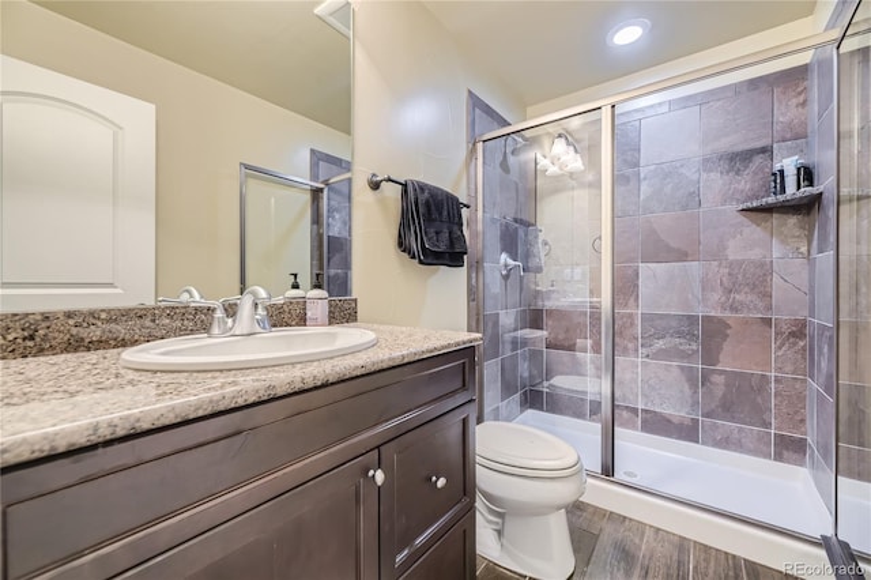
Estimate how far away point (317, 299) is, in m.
1.243
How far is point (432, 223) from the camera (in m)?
1.538
